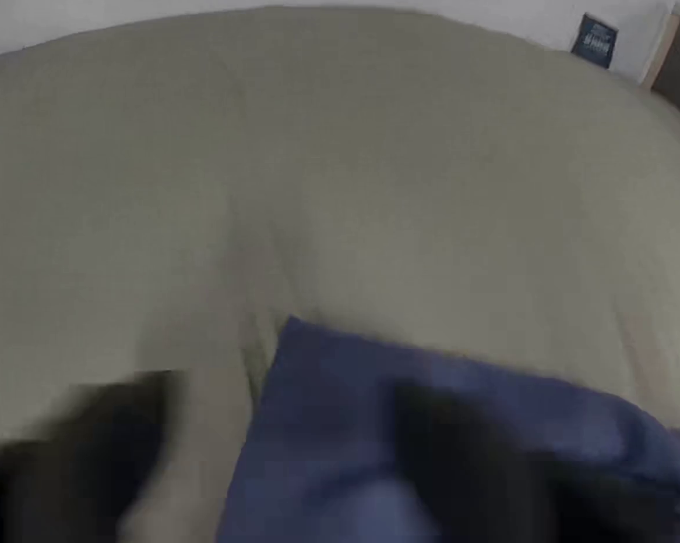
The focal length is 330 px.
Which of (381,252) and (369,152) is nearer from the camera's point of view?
(381,252)

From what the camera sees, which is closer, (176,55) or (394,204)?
(394,204)

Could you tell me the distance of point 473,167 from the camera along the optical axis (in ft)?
0.81

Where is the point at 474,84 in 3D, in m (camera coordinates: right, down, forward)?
(0.173, -0.220, 0.343)

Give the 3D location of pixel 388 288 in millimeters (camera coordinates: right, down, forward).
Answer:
(26, 10, 177)

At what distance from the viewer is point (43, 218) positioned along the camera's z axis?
0.552ft

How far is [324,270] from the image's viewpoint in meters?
0.18

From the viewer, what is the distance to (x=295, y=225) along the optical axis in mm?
192

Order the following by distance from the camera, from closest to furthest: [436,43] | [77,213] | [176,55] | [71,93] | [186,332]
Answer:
[186,332] < [77,213] < [71,93] < [176,55] < [436,43]

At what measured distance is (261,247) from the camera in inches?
7.10

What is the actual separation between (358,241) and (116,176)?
18.1cm

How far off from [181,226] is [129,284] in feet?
0.16

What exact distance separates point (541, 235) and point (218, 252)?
0.717ft

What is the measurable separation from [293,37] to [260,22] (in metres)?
0.11

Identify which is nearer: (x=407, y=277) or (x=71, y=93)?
(x=407, y=277)

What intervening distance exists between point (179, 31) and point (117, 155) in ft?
1.16

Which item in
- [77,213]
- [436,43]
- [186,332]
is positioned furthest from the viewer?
[436,43]

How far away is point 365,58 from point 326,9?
305 mm

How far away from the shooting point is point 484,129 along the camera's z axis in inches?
11.15

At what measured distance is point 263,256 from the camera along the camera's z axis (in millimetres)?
177

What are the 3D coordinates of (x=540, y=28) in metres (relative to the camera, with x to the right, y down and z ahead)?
(0.553, -0.593, 0.601)

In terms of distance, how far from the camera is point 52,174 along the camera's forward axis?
19.1 cm

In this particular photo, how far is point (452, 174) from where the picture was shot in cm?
23.7
